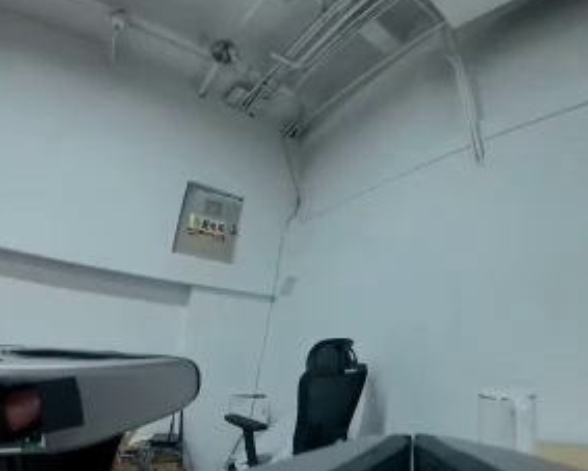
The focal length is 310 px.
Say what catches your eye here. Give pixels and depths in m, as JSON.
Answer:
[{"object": "kettle", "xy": [508, 418], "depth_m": 0.408}]

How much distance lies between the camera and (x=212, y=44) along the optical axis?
1878mm

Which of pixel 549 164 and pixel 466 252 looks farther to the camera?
pixel 466 252

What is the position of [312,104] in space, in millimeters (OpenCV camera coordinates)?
(108, -1047, 2549)

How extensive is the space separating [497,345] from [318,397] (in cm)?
73.7

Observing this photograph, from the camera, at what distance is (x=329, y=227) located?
2.148 meters

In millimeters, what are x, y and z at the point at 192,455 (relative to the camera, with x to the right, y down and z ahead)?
(-734, 1317, 1781)

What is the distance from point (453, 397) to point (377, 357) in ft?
1.588

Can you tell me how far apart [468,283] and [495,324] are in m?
0.215

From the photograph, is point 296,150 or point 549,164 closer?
point 549,164

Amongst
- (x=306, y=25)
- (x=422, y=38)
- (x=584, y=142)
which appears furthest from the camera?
(x=306, y=25)

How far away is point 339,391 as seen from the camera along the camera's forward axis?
1.264m

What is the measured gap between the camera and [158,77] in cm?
236.2

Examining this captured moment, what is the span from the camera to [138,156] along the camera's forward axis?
216.7 cm

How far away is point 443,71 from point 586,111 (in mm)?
940

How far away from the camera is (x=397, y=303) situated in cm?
143.5

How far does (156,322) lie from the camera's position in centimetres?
202.2

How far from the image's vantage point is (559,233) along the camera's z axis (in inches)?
33.02
